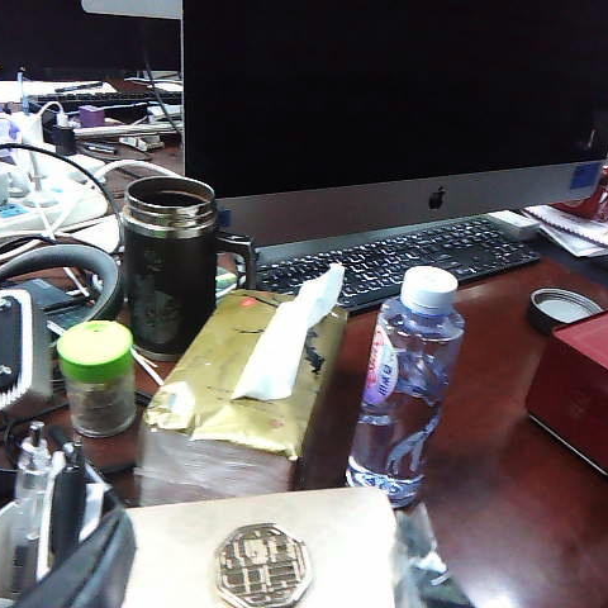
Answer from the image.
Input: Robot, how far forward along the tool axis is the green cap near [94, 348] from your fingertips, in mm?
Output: 278
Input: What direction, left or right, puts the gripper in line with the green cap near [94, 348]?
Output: left
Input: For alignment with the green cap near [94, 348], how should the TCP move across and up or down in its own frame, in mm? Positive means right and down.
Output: (-158, 170)
